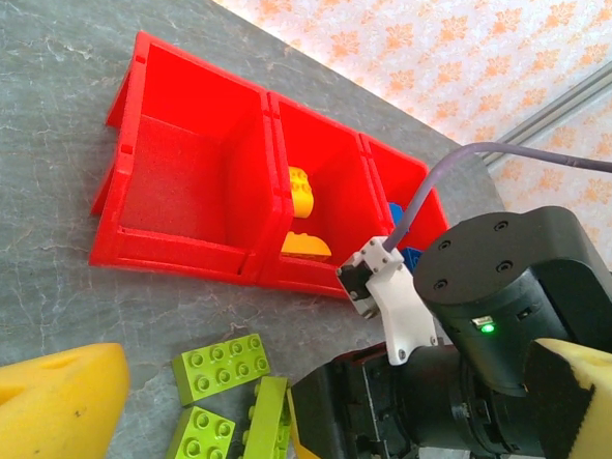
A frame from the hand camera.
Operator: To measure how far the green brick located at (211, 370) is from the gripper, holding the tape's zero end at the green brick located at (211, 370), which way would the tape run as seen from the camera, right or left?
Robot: right
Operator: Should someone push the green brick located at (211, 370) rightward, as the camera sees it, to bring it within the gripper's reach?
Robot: yes
